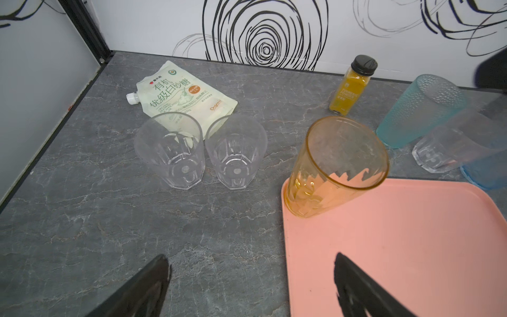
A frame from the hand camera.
distance from fingertips to the bottle @ (x=363, y=66) in mm? Leave out the unit.
=> 370
Looking down the gripper's axis, how far ahead of the tips is the tray @ (x=421, y=232) in mm? Leave out the unit.
=> 143
Do I correct left or right to get aligned with the tray @ (x=421, y=232)?
=> right
